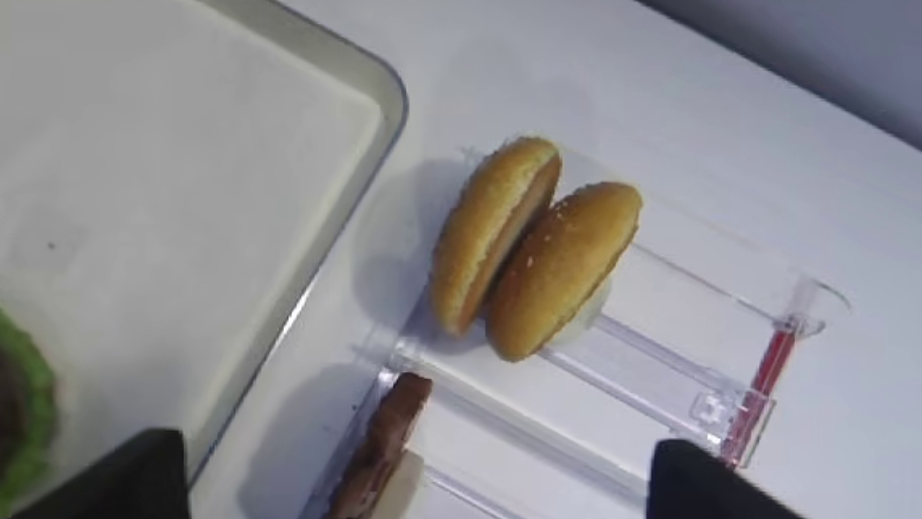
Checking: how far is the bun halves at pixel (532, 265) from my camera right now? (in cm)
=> Somewhere near 32.0 centimeters.
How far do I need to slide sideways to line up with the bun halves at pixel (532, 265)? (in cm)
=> 4.4 centimeters right, roughly.
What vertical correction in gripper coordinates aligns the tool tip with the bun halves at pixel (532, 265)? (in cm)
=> The gripper should go 3.2 centimeters down.
